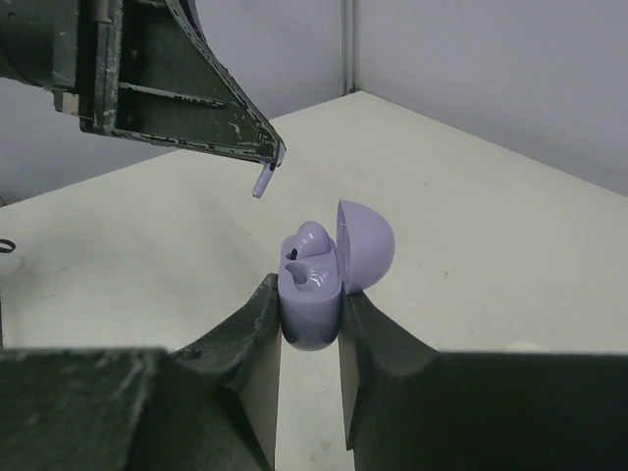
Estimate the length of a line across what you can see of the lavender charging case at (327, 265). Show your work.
True span ~ 4.7 cm
Edges: (281, 326), (371, 210)
Span in pixels = sqrt((371 - 281)**2 + (326 - 210)**2) = 147 px
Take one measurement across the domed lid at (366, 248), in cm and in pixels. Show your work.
True span ~ 2.7 cm
Edges: (366, 206), (366, 288)
Span in pixels = 288 - 206 = 82 px
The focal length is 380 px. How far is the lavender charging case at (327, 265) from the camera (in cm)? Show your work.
Depth = focal length * true span / span in pixels = 380 * 4.7 / 147 = 12.1 cm
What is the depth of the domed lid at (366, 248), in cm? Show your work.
Depth = focal length * true span / span in pixels = 380 * 2.7 / 82 = 12.5 cm
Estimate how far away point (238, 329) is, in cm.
9.2
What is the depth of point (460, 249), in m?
0.44
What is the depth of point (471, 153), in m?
0.61
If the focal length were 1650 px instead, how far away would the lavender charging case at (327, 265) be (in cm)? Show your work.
Depth = focal length * true span / span in pixels = 1650 * 4.7 / 147 = 52.8 cm
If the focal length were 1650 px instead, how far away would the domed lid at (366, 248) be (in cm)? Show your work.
Depth = focal length * true span / span in pixels = 1650 * 2.7 / 82 = 54.3 cm
